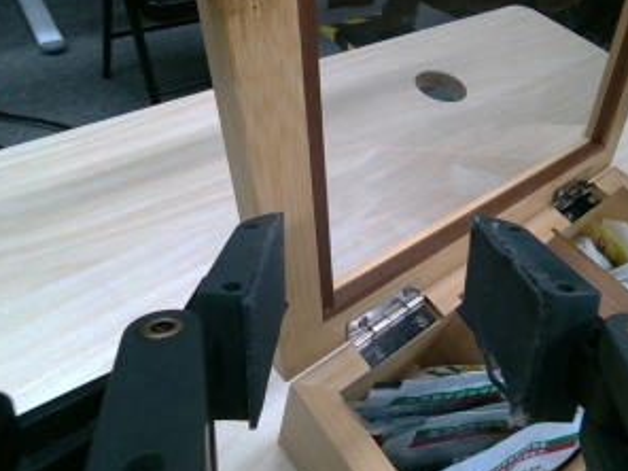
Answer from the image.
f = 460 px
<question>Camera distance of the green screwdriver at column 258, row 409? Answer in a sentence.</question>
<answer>I can't tell, because I don't see any green screwdriver.</answer>
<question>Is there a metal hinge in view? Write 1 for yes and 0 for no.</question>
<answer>1</answer>
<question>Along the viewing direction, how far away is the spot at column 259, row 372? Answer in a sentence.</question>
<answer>The camera's distance to the spot at column 259, row 372 comes out to 8.3 cm.</answer>
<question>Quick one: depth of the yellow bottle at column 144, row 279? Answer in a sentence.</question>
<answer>I can't tell, because I don't see any yellow bottle.</answer>
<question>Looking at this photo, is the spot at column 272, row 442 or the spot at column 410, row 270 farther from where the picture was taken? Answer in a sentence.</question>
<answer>In terms of distance to the camera, between the spot at column 272, row 442 and the spot at column 410, row 270 the larger belongs to the spot at column 272, row 442.</answer>
